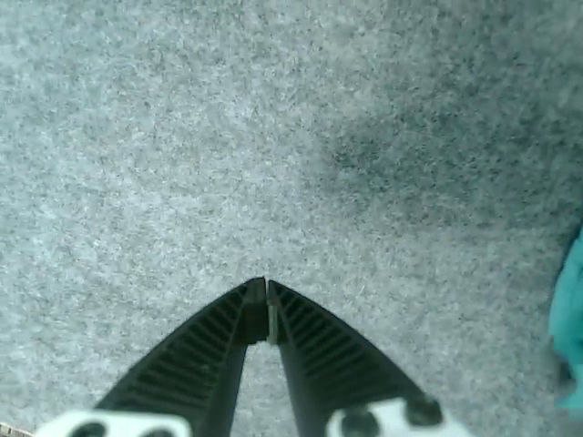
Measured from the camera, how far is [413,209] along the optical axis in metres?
0.173

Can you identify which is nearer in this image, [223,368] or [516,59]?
[223,368]

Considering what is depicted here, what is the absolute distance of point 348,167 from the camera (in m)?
0.170

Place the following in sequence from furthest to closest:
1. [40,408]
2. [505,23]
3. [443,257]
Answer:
[40,408] → [443,257] → [505,23]

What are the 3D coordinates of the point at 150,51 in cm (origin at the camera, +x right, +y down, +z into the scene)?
(-5.5, -6.6, 16.2)

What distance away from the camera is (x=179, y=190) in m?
0.178

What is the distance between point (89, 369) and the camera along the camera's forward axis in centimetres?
20.7

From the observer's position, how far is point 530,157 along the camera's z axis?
0.164 metres

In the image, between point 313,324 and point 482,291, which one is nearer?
point 313,324

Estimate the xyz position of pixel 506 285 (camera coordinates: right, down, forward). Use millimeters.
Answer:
(94, 29, 179)

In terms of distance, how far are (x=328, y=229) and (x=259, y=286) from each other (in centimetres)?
5.8

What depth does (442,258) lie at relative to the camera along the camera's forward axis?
178 millimetres

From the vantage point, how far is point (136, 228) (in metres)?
0.184

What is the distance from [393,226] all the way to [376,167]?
0.027 m

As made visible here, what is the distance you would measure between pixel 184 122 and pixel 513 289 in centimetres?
15.7

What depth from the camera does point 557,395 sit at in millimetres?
192

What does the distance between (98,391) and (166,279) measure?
76mm

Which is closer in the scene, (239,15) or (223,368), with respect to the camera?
(223,368)

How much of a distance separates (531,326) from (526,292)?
0.017 meters

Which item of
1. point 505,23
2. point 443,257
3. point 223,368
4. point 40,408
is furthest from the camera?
point 40,408

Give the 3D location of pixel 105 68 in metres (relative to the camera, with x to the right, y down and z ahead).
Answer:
(-0.074, -0.060, 0.166)

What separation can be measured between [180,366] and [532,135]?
153 mm

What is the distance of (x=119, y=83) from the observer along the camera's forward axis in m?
0.167
